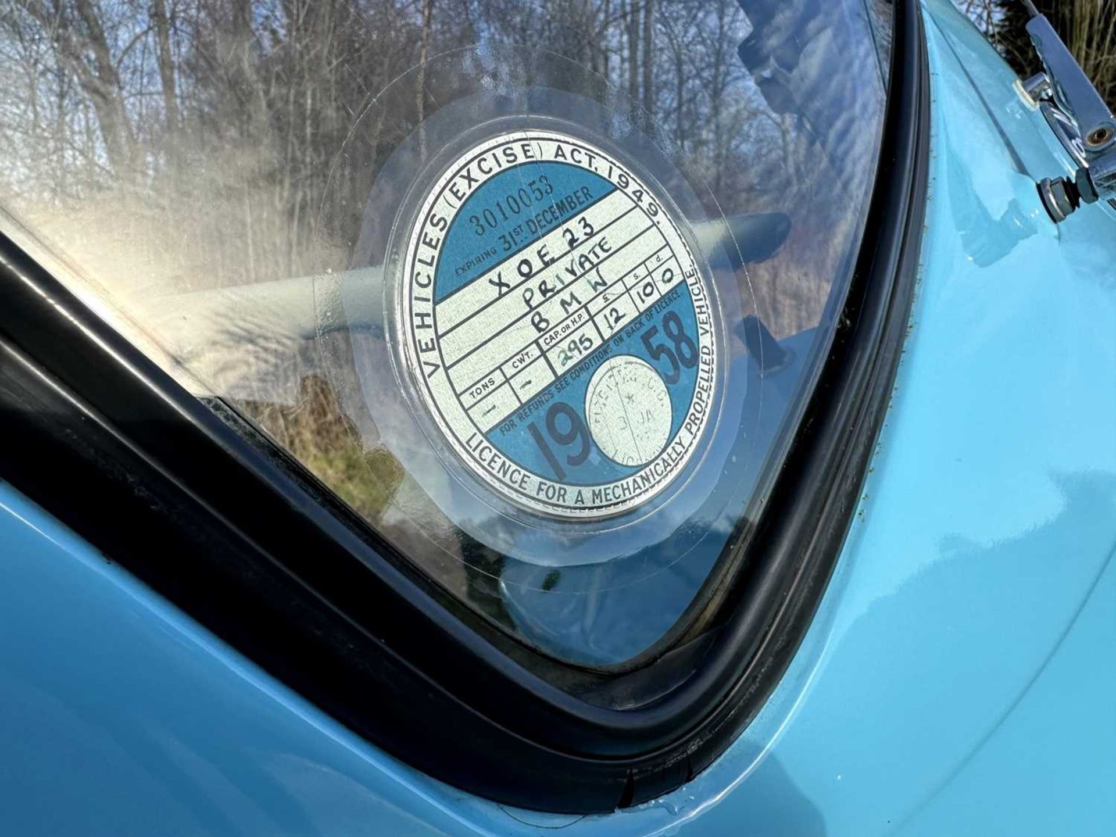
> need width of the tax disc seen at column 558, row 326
7.5 cm
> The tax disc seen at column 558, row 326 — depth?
26.9 cm
